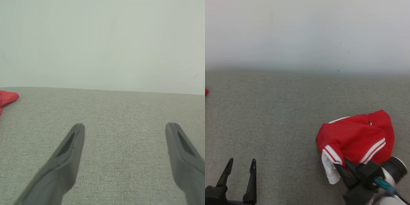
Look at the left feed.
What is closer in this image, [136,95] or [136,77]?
[136,95]

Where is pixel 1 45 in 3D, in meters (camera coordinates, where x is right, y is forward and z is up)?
(-0.295, 0.625, 0.168)

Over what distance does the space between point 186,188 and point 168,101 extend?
0.362m

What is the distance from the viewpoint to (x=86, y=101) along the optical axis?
1.371 ft

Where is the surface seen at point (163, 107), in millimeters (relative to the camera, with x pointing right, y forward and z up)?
(121, 392, -11)

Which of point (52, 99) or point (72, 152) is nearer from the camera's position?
point (72, 152)

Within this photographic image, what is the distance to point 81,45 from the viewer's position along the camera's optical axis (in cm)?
61.0

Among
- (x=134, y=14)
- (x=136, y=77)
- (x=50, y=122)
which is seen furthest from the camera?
(x=136, y=77)

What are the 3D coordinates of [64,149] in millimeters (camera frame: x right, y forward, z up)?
(-16, 91, -21)

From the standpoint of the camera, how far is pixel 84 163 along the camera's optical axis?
26.0cm

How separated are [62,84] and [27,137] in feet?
1.211

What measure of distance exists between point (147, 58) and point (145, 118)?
0.316 metres

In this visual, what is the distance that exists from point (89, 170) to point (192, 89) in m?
0.519

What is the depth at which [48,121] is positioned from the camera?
348mm

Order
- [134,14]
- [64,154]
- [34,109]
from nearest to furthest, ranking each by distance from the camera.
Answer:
1. [64,154]
2. [34,109]
3. [134,14]

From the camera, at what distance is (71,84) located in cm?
66.3

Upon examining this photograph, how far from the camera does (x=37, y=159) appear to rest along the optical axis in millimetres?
271

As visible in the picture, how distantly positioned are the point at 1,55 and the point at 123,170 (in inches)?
21.95

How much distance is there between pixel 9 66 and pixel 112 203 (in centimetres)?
57.2

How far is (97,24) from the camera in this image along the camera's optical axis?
0.581 meters

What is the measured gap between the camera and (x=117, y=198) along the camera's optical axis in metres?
0.218

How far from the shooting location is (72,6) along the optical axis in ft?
1.859

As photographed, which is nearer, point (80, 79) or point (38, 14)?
point (38, 14)
